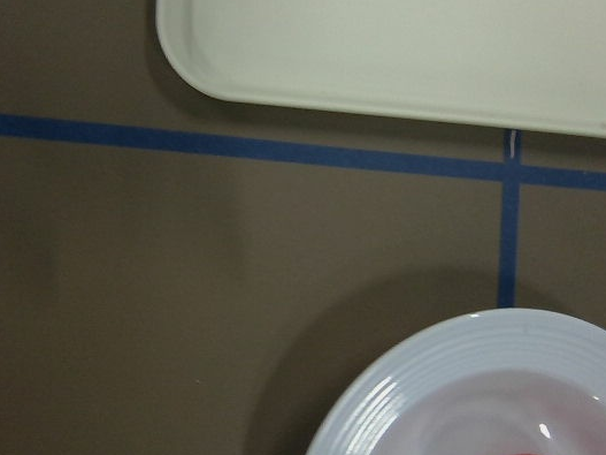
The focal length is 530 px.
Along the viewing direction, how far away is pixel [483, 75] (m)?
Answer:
0.284 m
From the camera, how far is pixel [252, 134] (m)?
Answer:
0.266 m
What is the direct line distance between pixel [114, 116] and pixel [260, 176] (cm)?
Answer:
7.5 cm
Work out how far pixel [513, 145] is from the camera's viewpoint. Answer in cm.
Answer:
28.9 cm
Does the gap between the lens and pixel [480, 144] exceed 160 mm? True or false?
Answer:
true
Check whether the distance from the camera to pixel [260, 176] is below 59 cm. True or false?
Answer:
true
